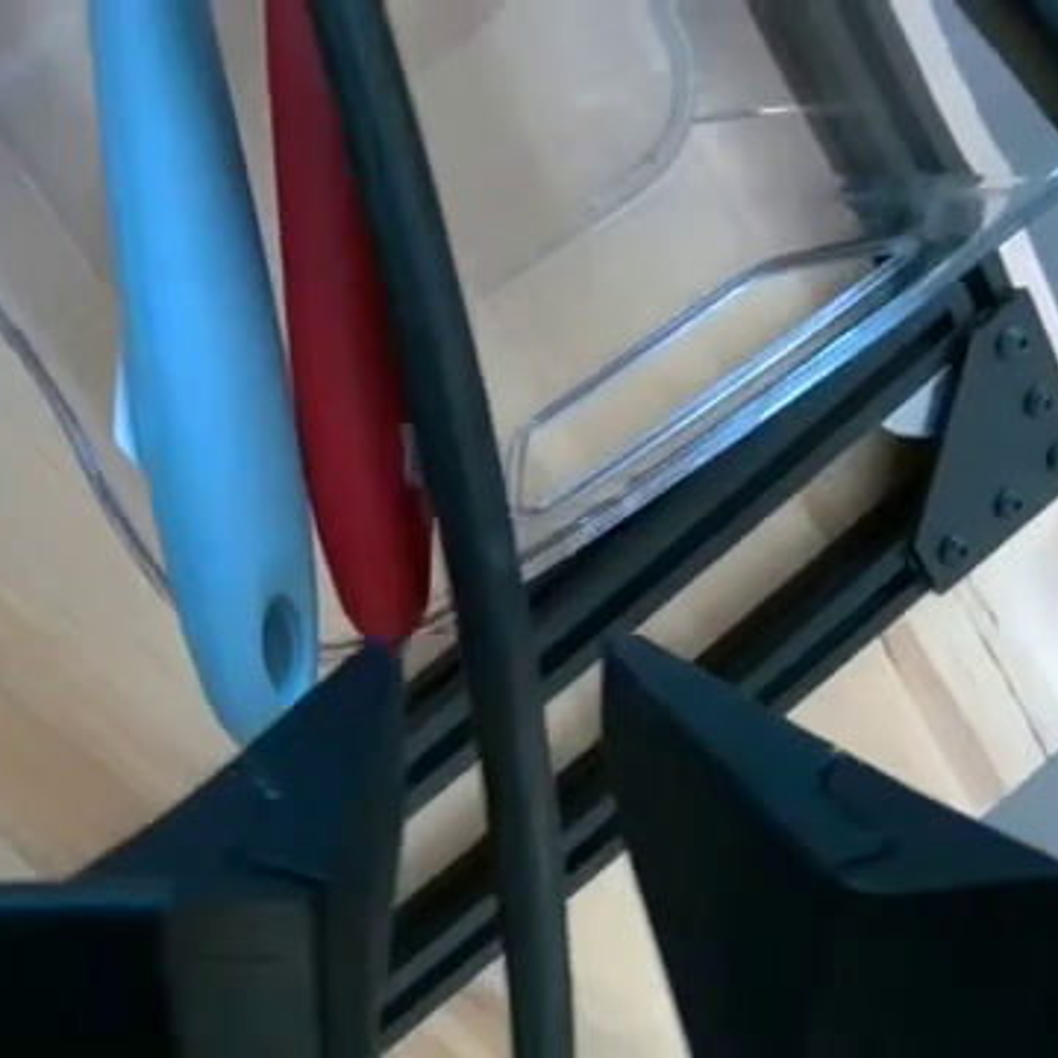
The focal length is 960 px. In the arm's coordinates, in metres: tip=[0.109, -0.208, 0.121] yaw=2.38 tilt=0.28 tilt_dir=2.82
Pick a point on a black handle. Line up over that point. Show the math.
Black handle: at (495, 589)
Going straight down, the gripper lands at: (523, 682)
Offset right in the picture ≈ -0.007 m
Offset up in the picture ≈ 0.014 m
Picture right, in the arm's axes = (cos(yaw), sin(yaw)) = (cos(2.38), sin(2.38)) = (-0.724, 0.690)
Picture up, in the arm's axes = (-sin(yaw), cos(yaw)) = (-0.690, -0.724)
Move = offset right · picture right + offset up · picture up = -0.007 · (-0.724, 0.690) + 0.014 · (-0.690, -0.724) = (-0.005, -0.015) m
Target = tip + move = (0.109, -0.208) + (-0.005, -0.015) = (0.104, -0.223) m
Distance to move = √((-0.005)² + (-0.015)²) = 0.016 m
Already lined up (within 0.02 m)? 0.016 < 0.02, so yes
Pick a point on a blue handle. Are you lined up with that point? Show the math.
Blue handle: at (195, 383)
Going straight down, the gripper lands at: (523, 682)
Offset right in the picture ≈ -0.034 m
Offset up in the picture ≈ 0.033 m
Picture right, in the arm's axes = (cos(yaw), sin(yaw)) = (cos(2.38), sin(2.38)) = (-0.724, 0.690)
Picture up, in the arm's axes = (-sin(yaw), cos(yaw)) = (-0.690, -0.724)
Move = offset right · picture right + offset up · picture up = -0.034 · (-0.724, 0.690) + 0.033 · (-0.690, -0.724) = (0.002, -0.047) m
Target = tip + move = (0.109, -0.208) + (0.002, -0.047) = (0.111, -0.255) m
Distance to move = √(0.002² + (-0.047)²) = 0.047 m
Lined up (within 0.02 m)? 0.047 ≥ 0.02, so no
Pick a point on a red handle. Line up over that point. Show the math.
Red handle: at (342, 383)
Going straight down, the gripper lands at: (523, 682)
Offset right in the picture ≈ -0.017 m
Offset up in the picture ≈ 0.032 m
Picture right, in the arm's axes = (cos(yaw), sin(yaw)) = (cos(2.38), sin(2.38)) = (-0.724, 0.690)
Picture up, in the arm's axes = (-sin(yaw), cos(yaw)) = (-0.690, -0.724)
Move = offset right · picture right + offset up · picture up = -0.017 · (-0.724, 0.690) + 0.032 · (-0.690, -0.724) = (-0.010, -0.035) m
Target = tip + move = (0.109, -0.208) + (-0.010, -0.035) = (0.099, -0.243) m
Distance to move = √((-0.010)² + (-0.035)²) = 0.036 m
Already lined up (within 0.02 m)? 0.036 ≥ 0.02, so no
